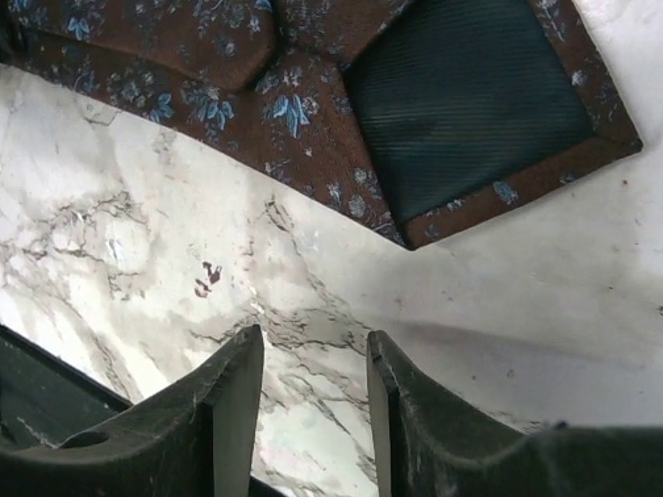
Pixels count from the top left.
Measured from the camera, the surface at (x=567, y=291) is 13 cm away.
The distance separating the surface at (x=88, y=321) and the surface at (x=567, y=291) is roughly 25 cm.
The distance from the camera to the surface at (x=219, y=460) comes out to 9 cm.
